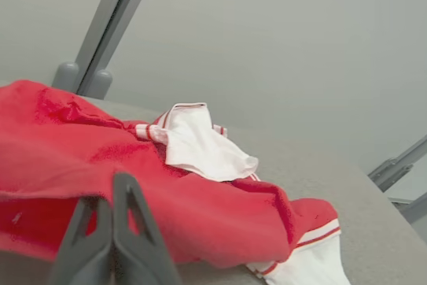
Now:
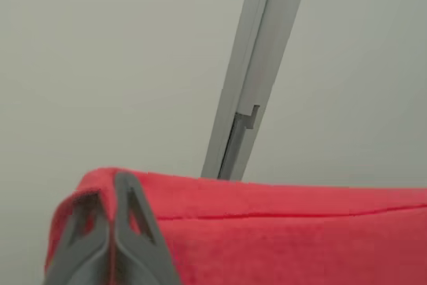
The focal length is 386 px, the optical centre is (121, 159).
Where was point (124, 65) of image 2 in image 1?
out of view
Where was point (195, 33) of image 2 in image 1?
out of view
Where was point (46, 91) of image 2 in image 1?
out of view
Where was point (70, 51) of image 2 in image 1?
out of view
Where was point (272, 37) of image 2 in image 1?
out of view
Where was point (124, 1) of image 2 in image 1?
out of view
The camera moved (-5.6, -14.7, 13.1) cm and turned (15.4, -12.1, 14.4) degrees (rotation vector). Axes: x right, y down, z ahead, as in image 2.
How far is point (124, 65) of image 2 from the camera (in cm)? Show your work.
Match in image 1: out of view, so can't triangulate
Estimated depth ≈ 43.3 cm
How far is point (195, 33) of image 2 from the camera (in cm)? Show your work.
Match in image 1: out of view, so can't triangulate
Estimated depth ≈ 43.1 cm
